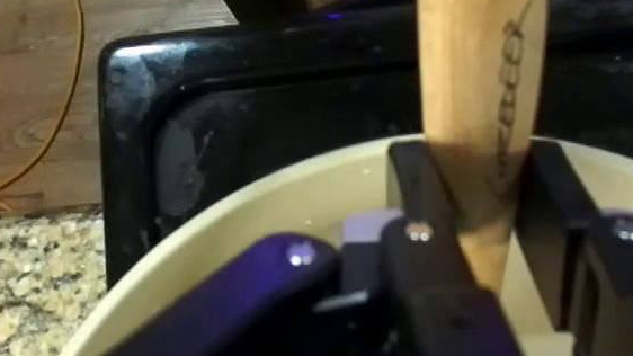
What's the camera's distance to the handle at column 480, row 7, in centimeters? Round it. About 15 centimeters.
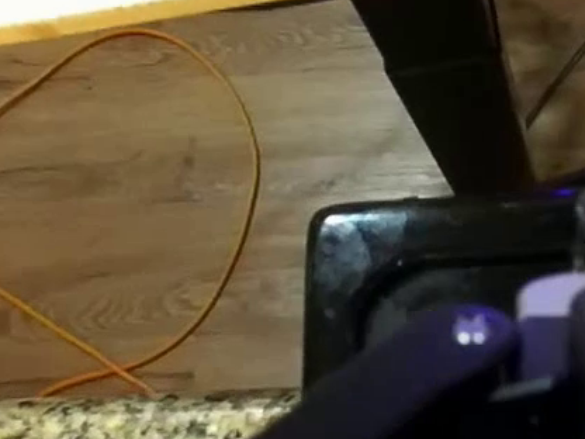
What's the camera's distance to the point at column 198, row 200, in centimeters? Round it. About 145 centimeters.
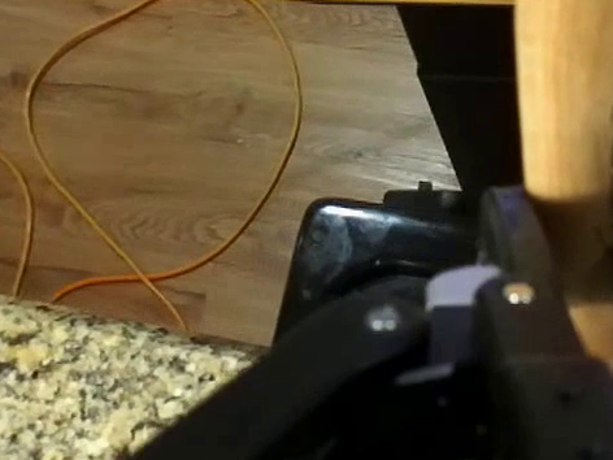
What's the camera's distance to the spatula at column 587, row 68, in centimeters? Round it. About 15 centimeters.
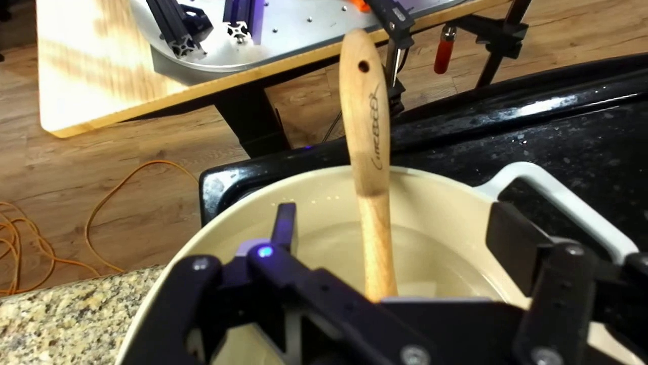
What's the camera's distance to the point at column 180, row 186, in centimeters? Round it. About 136 centimeters.
